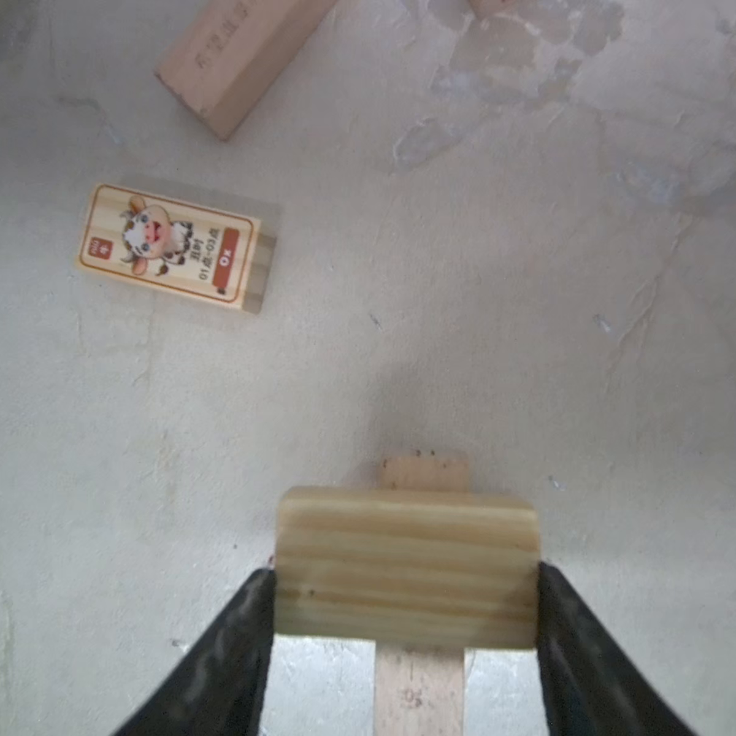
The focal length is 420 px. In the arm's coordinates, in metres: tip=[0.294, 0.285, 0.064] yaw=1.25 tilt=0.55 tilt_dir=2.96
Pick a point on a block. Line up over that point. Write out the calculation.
Block: pixel (405, 541)
Spot straight below the gripper: (399, 599)
Offset right in the picture ≈ 0.001 m
Offset up in the picture ≈ 0.012 m
Picture right, in the arm's axes = (cos(yaw), sin(yaw)) = (cos(1.25), sin(1.25)) = (0.315, 0.949)
Picture up, in the arm's axes = (-sin(yaw), cos(yaw)) = (-0.949, 0.315)
Move = offset right · picture right + offset up · picture up = 0.001 · (0.315, 0.949) + 0.012 · (-0.949, 0.315) = (-0.011, 0.005) m
Target = tip + move = (0.294, 0.285) + (-0.011, 0.005) = (0.283, 0.290) m
Distance to move = √((-0.011)² + 0.005²) = 0.012 m
Lined up before moving (within 0.02 m)? 0.012 < 0.02, so yes
